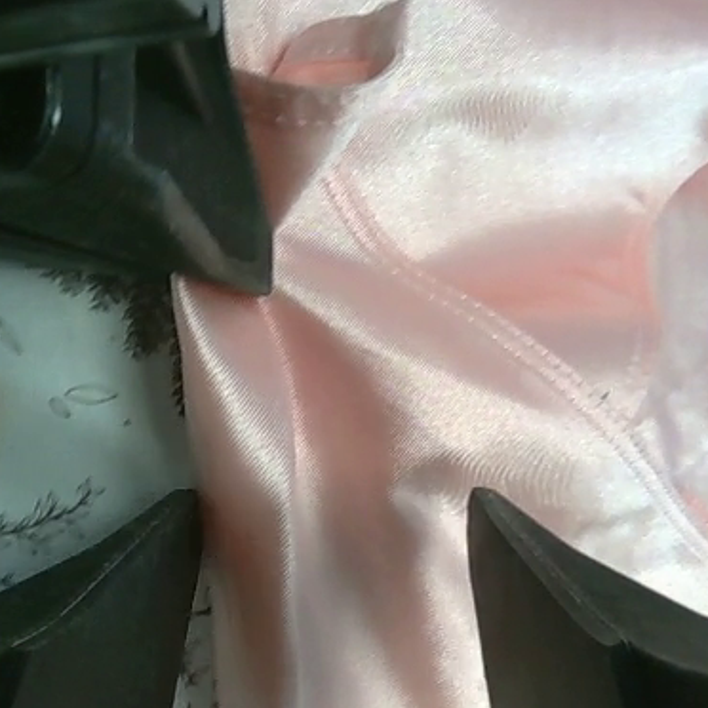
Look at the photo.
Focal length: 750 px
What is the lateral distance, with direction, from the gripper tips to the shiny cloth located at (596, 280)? 7.3 cm right
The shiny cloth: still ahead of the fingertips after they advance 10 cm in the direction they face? no
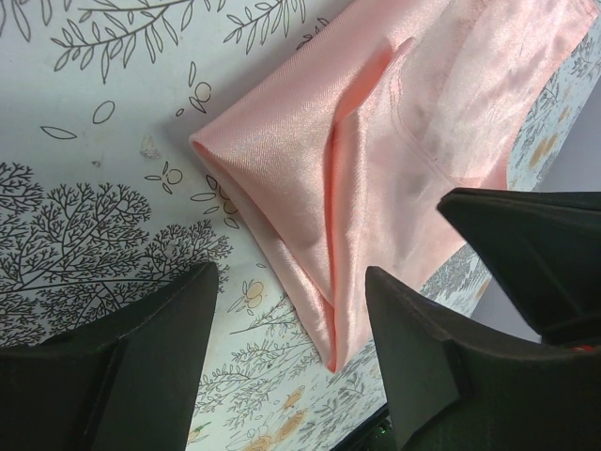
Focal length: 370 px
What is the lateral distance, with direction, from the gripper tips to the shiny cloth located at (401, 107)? 5.6 cm right
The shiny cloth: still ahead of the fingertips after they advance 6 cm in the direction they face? yes
